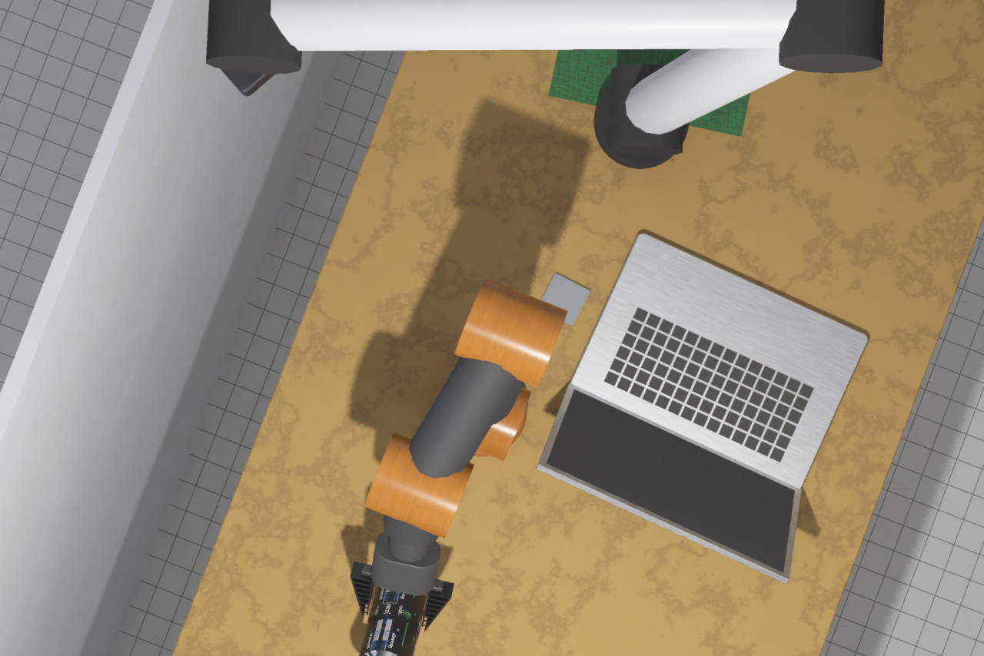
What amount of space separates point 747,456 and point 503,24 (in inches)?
35.15

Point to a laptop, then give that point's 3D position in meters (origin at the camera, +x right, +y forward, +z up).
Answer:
(703, 404), at (0.286, 2.394, -0.104)

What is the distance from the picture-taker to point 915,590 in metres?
3.319

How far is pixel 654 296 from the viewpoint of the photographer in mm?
2400

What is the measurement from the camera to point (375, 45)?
69.46 inches

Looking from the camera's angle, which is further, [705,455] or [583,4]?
[705,455]

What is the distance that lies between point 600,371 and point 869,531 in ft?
3.711

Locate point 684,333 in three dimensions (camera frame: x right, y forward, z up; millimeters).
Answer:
(262, 2397, -8)

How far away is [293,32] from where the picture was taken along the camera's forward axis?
1.769m

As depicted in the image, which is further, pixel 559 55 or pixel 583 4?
pixel 559 55

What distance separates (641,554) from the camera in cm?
240.0

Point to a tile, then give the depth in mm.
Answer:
[566,296], 2407 mm

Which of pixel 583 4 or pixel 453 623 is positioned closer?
pixel 583 4

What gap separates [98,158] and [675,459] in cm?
85.3

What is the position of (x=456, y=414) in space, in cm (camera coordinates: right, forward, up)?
(-4.2, 205.8, -10.1)

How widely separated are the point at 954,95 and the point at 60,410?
1265 millimetres

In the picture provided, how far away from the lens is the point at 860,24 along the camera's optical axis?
5.313ft

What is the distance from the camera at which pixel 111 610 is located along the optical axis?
313.1 cm

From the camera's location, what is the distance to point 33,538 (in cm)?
231.0
